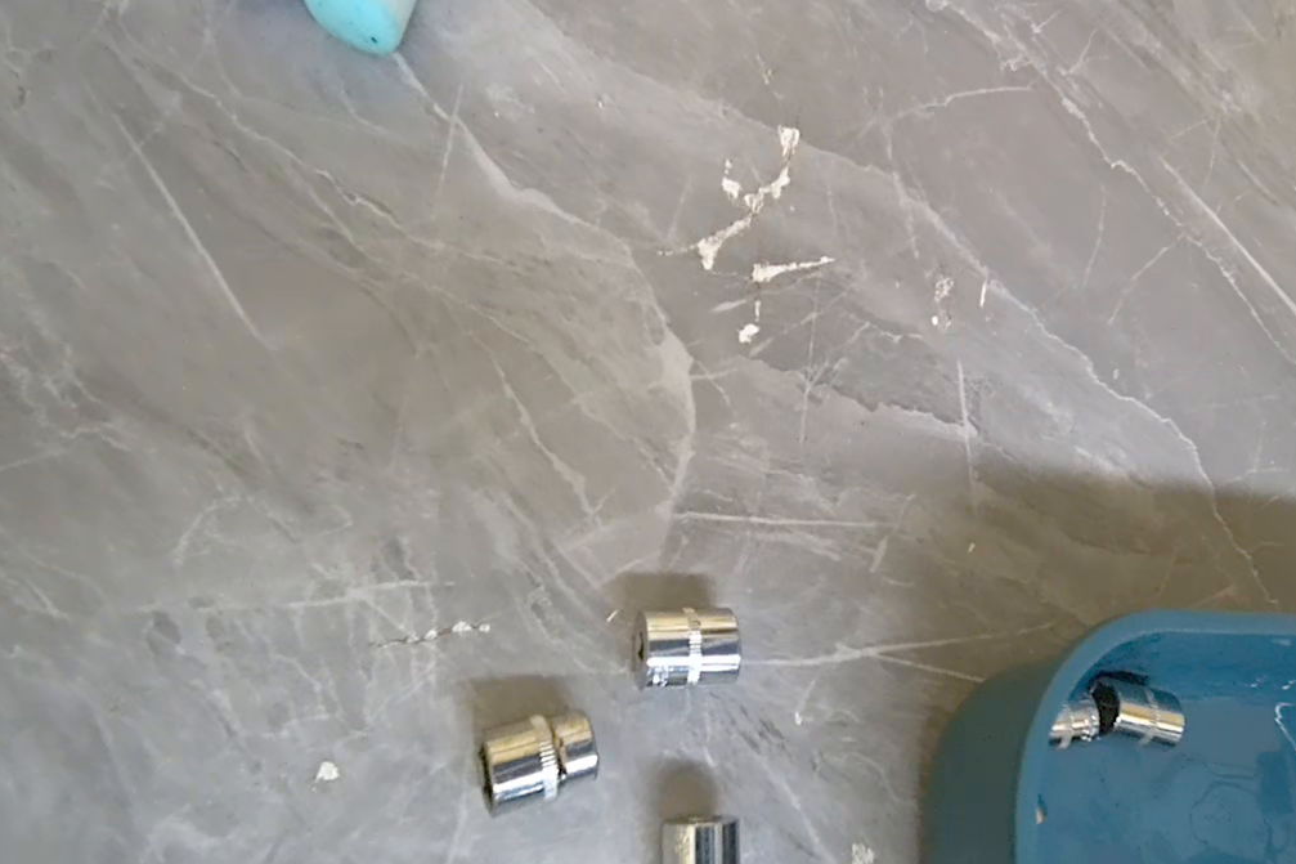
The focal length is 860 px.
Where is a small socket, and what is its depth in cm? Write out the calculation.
Position in the image: (541, 753)
Edge pixels: (482, 772), (595, 744)
Apparent size = sqrt((595 - 482)^2 + (772 - 744)^2) = 116 px
Real size ≈ 2.6 cm
Distance = focal length * real size / apparent size = 860 * 2.6 / 116 = 19.3 cm
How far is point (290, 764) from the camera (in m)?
0.20
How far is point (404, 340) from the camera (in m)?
0.23
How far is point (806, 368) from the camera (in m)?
0.27
